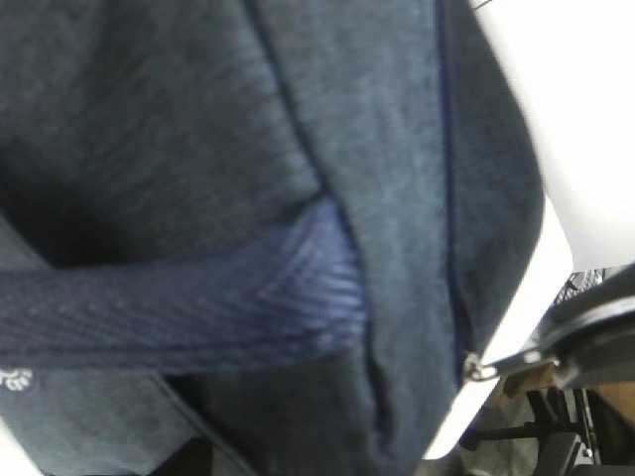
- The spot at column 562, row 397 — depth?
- 96.9 centimeters
